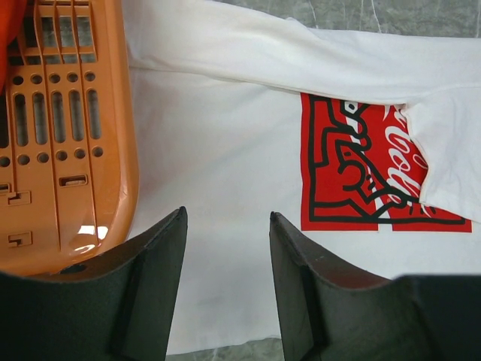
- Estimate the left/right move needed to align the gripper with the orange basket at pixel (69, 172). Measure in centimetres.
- Left: 15.3 cm
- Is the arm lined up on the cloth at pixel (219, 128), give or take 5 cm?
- No
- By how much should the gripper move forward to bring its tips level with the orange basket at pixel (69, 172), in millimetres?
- About 96 mm
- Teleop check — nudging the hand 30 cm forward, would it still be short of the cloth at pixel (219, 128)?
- No
